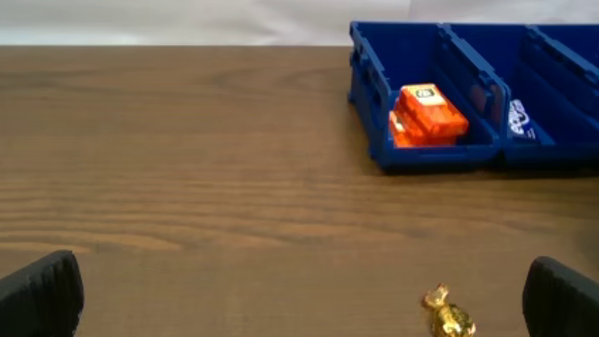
In your own frame, how far and which ways do you need to move to touch the gold candy at column 452, row 326? Measure in centimeters. Digits only. Positive means left and up and forward.
[-8.4, -15.0, 11.4]
